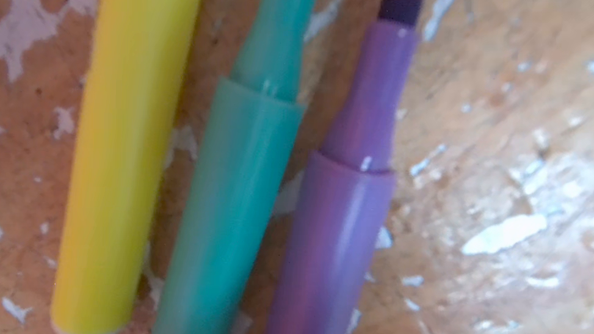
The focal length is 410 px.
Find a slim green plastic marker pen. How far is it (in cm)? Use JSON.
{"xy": [255, 115], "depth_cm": 6.2}
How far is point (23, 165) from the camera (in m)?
0.086
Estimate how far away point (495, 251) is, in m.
0.077
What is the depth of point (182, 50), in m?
0.067
